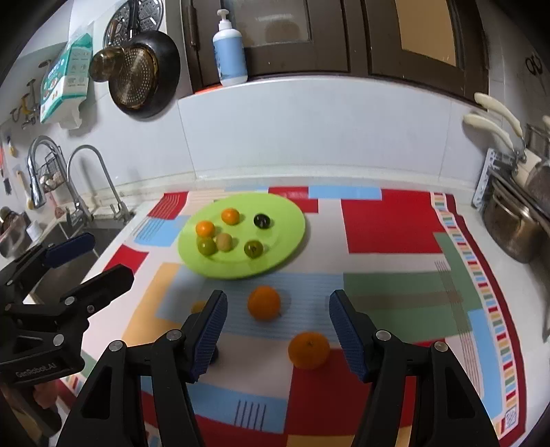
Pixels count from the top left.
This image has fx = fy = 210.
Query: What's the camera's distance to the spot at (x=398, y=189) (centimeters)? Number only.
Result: 40.0
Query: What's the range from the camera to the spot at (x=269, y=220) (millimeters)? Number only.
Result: 356
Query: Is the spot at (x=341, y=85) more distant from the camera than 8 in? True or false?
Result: True.
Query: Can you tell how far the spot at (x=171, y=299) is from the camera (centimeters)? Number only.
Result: 26.9
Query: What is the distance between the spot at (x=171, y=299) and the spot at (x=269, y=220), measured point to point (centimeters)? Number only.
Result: 20.3
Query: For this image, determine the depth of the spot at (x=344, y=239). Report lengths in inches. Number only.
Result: 13.1
